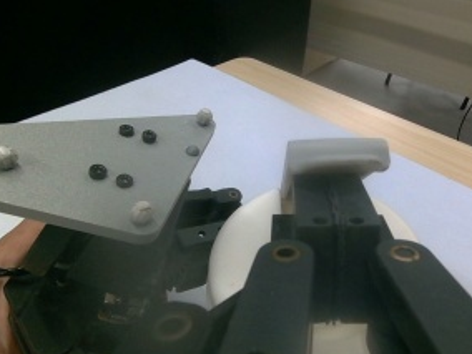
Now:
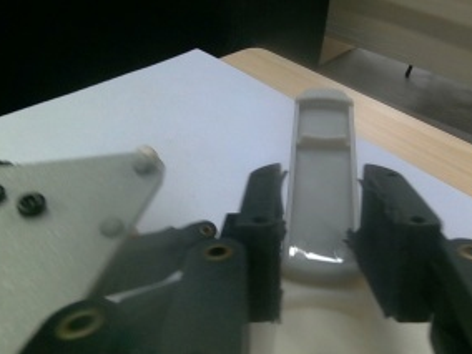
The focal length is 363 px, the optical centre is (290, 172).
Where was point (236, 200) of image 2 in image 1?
[238, 180]
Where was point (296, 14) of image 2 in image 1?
[279, 27]
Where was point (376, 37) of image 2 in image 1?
[355, 47]
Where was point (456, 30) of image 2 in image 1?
[428, 39]
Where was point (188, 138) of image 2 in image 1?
hidden
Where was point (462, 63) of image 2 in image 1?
[436, 70]
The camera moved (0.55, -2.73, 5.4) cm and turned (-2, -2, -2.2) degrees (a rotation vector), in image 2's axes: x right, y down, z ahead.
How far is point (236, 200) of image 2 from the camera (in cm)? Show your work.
Same point in image 1: (238, 180)
Lens distortion: small
Corrected for the turn = (238, 180) rotated by (2, 2, 2.2) degrees = (251, 166)
Shift in y = 166 - 200 = -34 px
Pixels from centre = 166 - 172 = -6 px
Depth = (focal length * move down - pixels from centre * move ahead) / shift = (363 * (-2.73) - (-6) * 5.4) / (-34) = (-990.99 - (-32.4)) / (-34) = -958.59 / (-34) = 28.2 cm
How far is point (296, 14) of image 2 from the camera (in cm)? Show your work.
Same point in image 1: (279, 27)
Lens distortion: small
Corrected for the turn = (279, 27) rotated by (2, 2, 2.2) degrees = (298, 12)
Shift in x = 298 - 296 = 2 px, too small to triangulate
Depth: about 110.4 cm
